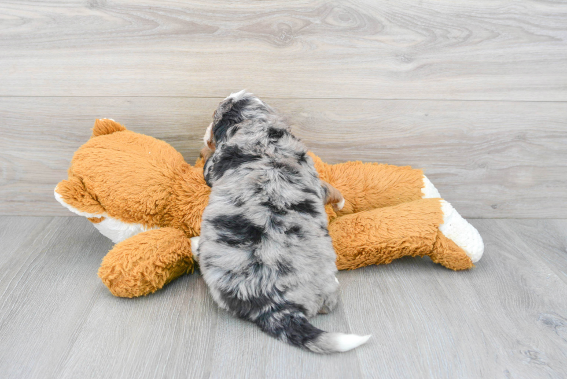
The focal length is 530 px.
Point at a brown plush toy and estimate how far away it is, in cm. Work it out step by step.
Position in the image: (179, 197)
Opposite edges: (58, 199), (477, 231)
Apparent size = sqrt((477 - 58)**2 + (231 - 199)**2) = 420 px
Physical size ~ 59.8 cm
Distance from the camera = focal length * physical size / apparent size = 530 * 59.8 / 420 = 75.5 cm
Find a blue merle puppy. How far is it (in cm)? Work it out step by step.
Position in the image: (268, 227)
Opposite edges: (235, 93), (300, 345)
Apparent size = sqrt((300 - 235)**2 + (345 - 93)**2) = 260 px
Physical size ~ 32.0 cm
Distance from the camera = focal length * physical size / apparent size = 530 * 32.0 / 260 = 65.2 cm
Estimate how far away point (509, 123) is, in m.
0.876
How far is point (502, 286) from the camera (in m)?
0.752
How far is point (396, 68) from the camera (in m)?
0.835
